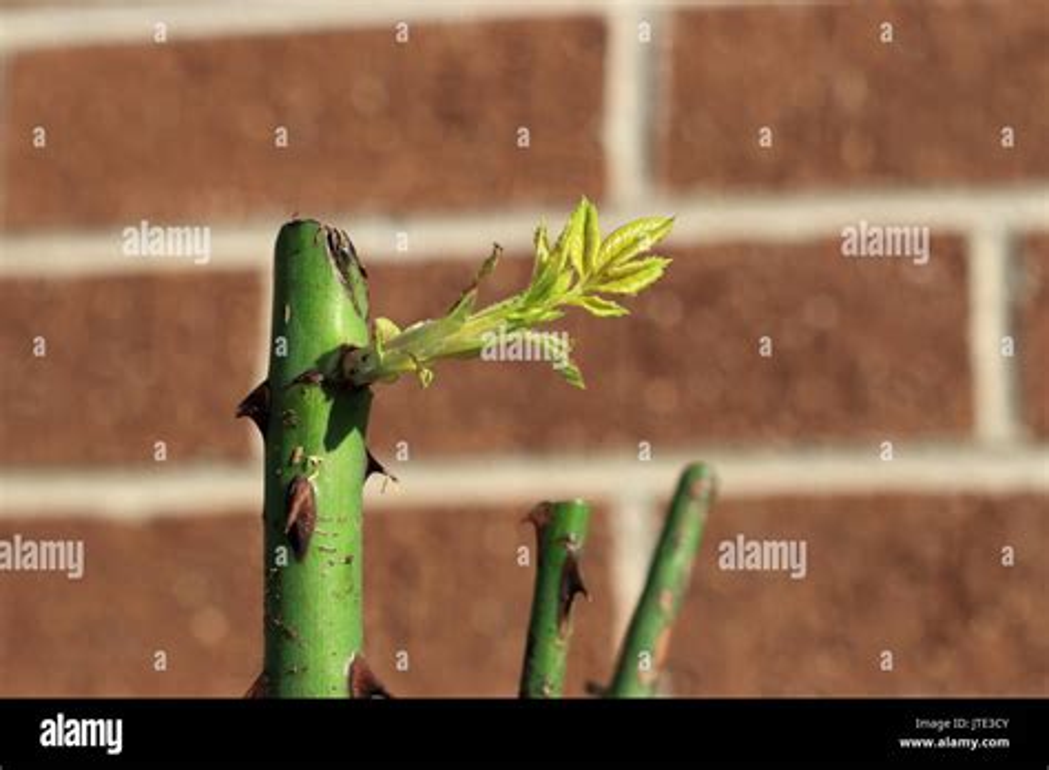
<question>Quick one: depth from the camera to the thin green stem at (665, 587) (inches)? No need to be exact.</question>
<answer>19</answer>
